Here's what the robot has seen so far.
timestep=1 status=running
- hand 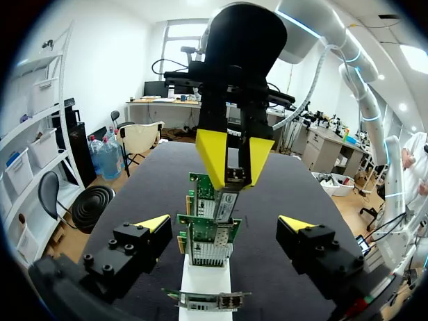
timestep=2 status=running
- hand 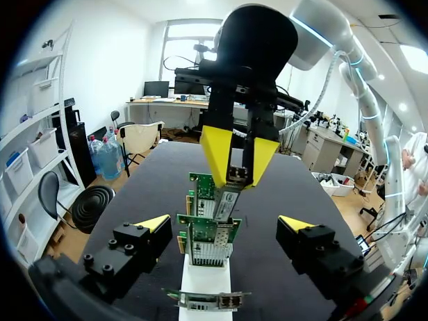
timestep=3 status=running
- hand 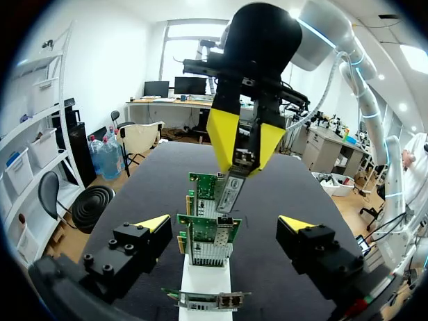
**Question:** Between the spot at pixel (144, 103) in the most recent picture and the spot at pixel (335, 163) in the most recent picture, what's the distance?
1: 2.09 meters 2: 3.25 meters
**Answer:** 2

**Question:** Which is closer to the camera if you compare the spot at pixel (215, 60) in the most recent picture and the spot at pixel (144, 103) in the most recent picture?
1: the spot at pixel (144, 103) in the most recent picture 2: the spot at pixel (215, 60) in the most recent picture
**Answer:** 2

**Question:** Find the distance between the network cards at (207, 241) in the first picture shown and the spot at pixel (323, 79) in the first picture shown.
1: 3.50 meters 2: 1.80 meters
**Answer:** 1

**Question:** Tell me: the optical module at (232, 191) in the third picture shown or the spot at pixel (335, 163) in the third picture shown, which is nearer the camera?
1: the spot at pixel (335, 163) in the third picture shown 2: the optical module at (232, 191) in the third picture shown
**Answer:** 2

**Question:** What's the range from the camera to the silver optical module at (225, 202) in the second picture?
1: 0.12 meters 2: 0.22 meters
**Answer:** 1

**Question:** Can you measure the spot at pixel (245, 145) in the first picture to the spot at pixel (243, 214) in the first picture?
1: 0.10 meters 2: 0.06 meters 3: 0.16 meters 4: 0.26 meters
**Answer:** 4

